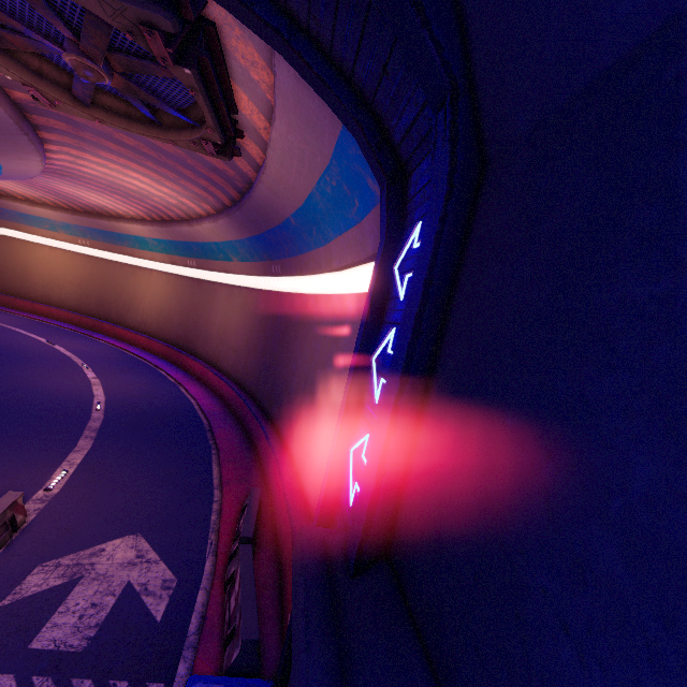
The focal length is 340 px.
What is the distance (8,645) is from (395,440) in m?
8.15

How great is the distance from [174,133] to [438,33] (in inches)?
388

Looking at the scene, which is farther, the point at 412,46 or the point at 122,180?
the point at 122,180

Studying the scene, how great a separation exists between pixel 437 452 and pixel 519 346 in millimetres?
1167

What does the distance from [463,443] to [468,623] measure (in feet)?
3.41

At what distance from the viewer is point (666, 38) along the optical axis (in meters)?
1.61

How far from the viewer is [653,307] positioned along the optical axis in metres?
1.39

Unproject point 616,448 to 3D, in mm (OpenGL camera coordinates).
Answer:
(1118, -428, -1405)

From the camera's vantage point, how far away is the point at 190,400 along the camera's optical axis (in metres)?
21.3

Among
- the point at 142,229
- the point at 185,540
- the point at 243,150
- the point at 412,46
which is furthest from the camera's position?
the point at 142,229

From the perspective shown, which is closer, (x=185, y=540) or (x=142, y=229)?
(x=185, y=540)

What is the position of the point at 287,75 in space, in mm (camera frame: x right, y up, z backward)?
(-1021, 4852, -6223)

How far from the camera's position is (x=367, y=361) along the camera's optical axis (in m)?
5.36

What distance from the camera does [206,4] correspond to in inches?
247

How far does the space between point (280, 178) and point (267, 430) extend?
10.2 metres

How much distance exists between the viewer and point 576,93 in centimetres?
213

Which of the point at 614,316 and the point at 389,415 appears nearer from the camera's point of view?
the point at 614,316

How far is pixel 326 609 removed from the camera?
3182 mm

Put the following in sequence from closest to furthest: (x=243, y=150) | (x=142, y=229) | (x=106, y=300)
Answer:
(x=243, y=150)
(x=142, y=229)
(x=106, y=300)

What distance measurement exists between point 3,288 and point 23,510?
42.7m

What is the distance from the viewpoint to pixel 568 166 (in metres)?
2.06

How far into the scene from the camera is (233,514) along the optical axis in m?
10.9

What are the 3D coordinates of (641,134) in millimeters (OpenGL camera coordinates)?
(1404, 984, -1619)
